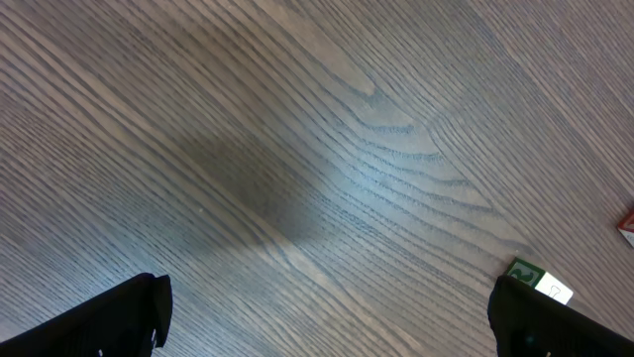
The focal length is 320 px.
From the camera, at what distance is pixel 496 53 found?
24.1cm

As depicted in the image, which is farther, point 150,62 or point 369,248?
point 369,248

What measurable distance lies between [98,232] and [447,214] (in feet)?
0.823

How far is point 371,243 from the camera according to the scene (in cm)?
24.4

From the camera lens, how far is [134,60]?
204 mm

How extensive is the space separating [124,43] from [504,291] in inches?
9.38

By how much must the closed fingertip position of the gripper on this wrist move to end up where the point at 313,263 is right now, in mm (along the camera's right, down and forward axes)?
(-3, 28, 144)

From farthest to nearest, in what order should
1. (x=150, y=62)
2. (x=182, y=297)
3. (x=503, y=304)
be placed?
(x=182, y=297)
(x=150, y=62)
(x=503, y=304)

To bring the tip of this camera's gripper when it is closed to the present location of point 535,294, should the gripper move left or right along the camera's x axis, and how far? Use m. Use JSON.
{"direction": "right", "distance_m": 0.054}

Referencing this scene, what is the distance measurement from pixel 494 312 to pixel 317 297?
17.1 centimetres

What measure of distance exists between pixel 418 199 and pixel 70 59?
252 mm

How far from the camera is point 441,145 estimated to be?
243mm

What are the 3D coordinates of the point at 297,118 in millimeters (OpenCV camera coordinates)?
(-14, -42, 224)

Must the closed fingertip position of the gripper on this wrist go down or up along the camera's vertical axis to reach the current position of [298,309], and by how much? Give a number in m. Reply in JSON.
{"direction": "down", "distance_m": 0.065}

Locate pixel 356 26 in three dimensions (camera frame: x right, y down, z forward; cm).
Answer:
(2.6, -10.6, 22.3)

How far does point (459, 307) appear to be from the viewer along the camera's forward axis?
26.4 centimetres

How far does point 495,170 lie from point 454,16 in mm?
121

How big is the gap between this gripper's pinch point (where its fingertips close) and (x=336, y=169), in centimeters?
14.4

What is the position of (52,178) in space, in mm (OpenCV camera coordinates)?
(-172, 0, 205)

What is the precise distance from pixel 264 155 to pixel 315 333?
14.2 cm

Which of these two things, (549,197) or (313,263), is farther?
(549,197)

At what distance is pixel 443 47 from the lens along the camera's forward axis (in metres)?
0.234

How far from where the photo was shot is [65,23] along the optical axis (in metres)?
0.195

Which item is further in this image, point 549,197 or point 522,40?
point 549,197

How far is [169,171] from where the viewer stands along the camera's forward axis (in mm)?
215

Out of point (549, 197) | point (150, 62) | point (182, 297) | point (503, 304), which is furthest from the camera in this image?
point (549, 197)

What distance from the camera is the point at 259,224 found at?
229 millimetres
